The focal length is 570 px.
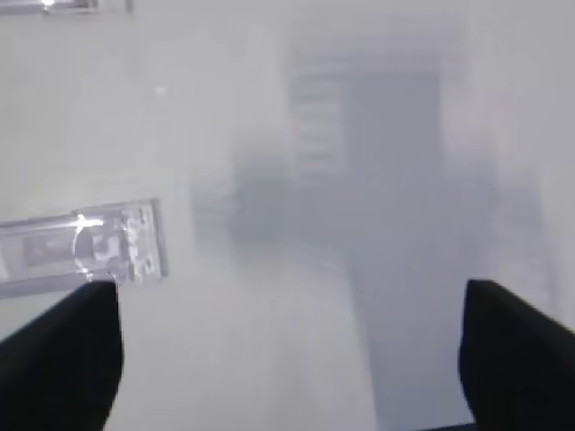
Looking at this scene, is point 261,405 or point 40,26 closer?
point 40,26

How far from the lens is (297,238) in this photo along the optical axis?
0.277 metres

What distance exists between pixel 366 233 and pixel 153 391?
129 millimetres

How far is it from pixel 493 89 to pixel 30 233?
229 mm

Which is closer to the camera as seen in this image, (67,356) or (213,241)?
(67,356)

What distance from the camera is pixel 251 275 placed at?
27.7cm

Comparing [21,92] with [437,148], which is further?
[437,148]

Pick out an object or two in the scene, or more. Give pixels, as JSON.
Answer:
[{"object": "empty clear holder", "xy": [39, 251]}]

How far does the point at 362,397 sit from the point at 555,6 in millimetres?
215

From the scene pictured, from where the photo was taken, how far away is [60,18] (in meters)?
0.251

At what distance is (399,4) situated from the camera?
0.872 feet

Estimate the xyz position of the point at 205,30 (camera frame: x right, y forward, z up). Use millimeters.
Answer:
(-37, 258, 84)

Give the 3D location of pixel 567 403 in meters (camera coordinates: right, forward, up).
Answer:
(0.040, 0.082, -0.027)

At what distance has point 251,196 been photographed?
272mm

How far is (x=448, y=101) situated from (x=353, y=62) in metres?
0.050

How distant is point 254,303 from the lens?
0.280 metres

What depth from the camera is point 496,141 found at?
281 millimetres

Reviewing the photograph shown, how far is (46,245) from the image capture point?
26.5 cm
